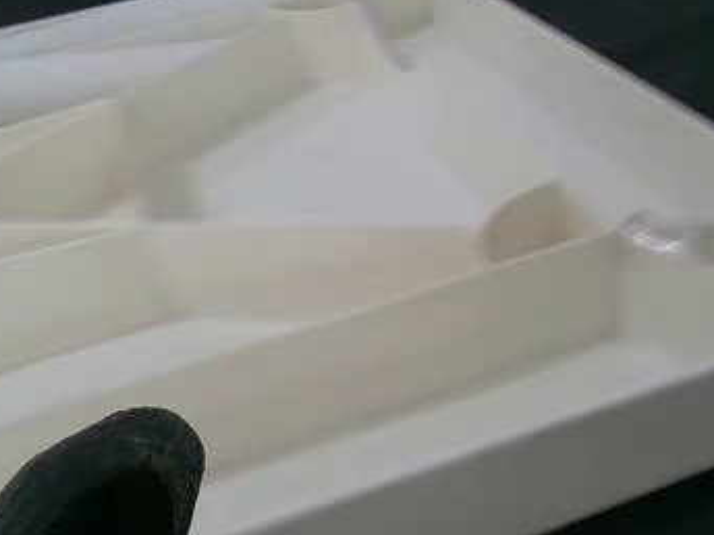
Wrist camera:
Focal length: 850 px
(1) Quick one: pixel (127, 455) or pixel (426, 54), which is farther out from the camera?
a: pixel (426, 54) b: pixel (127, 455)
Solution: a
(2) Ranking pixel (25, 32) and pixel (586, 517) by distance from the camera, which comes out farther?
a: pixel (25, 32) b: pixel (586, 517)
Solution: a
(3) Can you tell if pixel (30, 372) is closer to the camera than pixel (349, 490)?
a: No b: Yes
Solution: a
